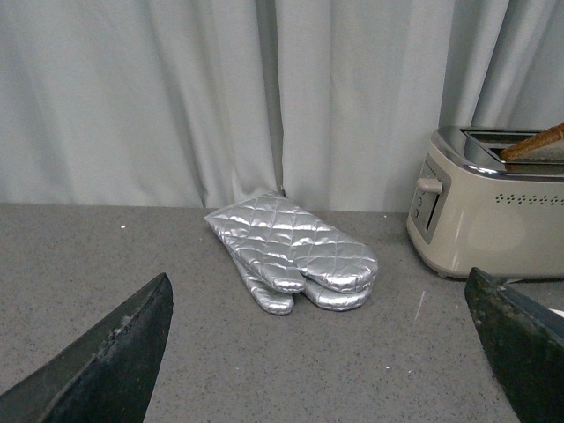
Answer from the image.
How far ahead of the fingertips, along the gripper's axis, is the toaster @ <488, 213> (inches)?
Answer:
around 12.2 inches
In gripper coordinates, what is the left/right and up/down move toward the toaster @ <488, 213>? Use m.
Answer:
right by 0.255 metres, then down by 0.153 metres
